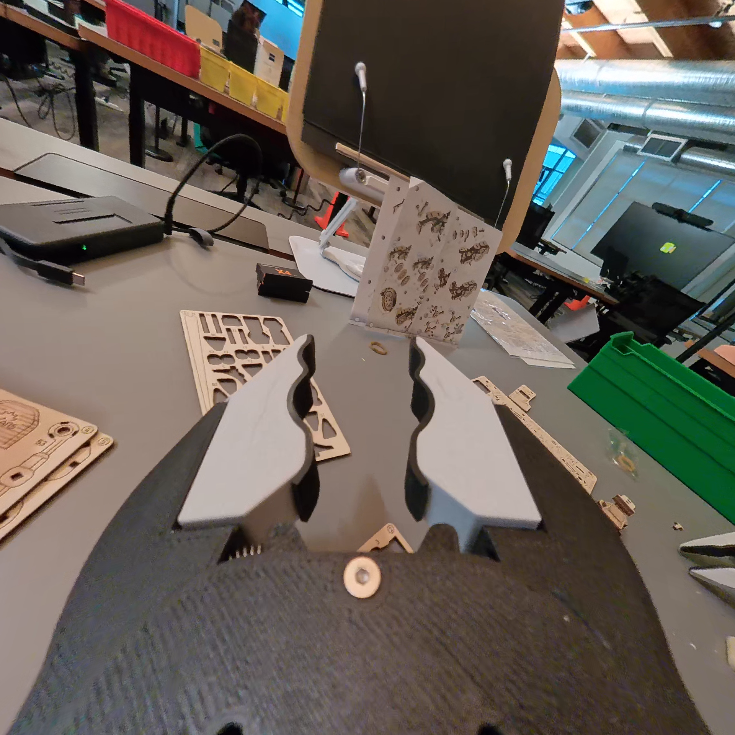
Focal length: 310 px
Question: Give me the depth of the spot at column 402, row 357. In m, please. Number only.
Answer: 0.365

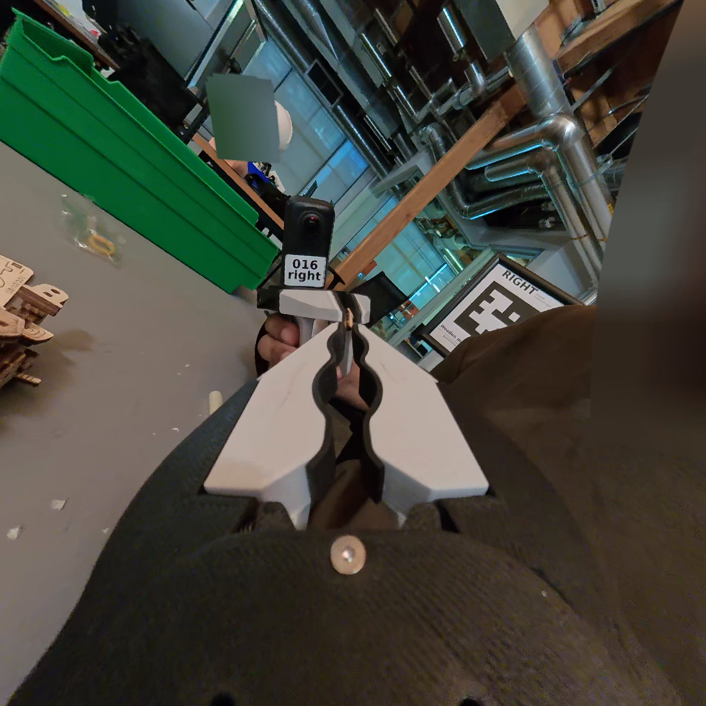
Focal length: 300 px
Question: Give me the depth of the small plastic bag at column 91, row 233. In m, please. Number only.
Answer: 0.270

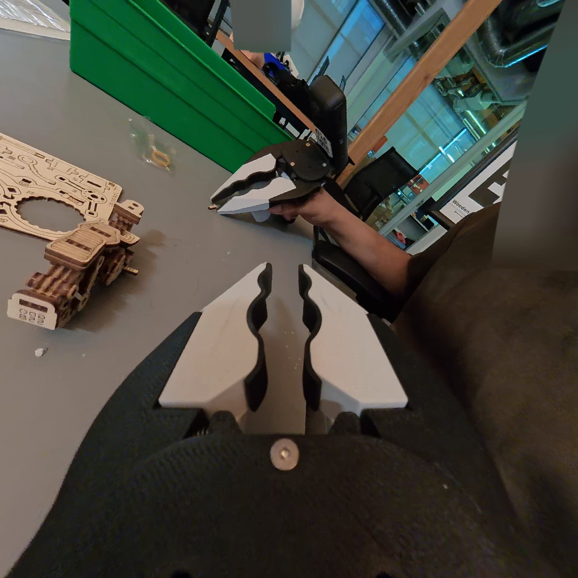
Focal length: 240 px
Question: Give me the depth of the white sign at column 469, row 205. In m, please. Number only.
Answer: 0.644

